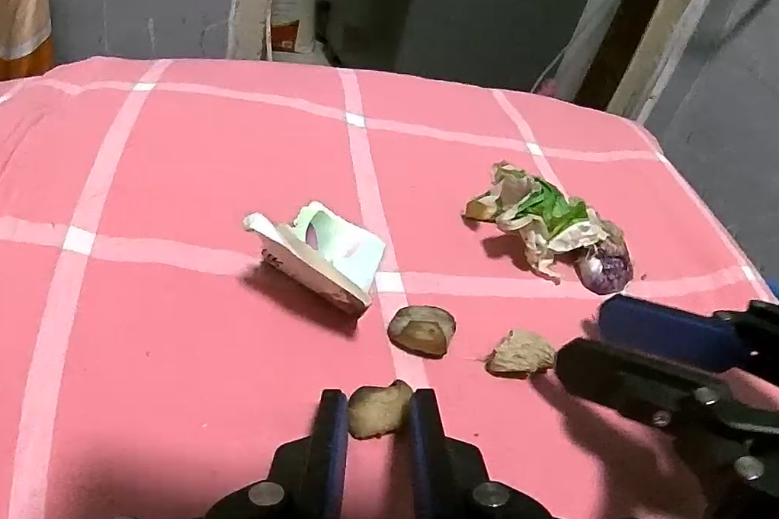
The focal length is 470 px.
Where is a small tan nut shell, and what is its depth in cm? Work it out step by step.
Pixel: (376, 409)
Endpoints: (376, 386), (385, 434)
Span in the image = √((385 - 376)² + (434 - 386)²) = 49 px
True span ≈ 1.4 cm
Depth = focal length × true span / span in the image = 470 × 1.4 / 49 = 13.4 cm
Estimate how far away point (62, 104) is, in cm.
16.6
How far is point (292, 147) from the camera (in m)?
0.19
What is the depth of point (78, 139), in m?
0.15
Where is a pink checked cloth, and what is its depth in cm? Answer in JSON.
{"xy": [54, 341], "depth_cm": 10.6}
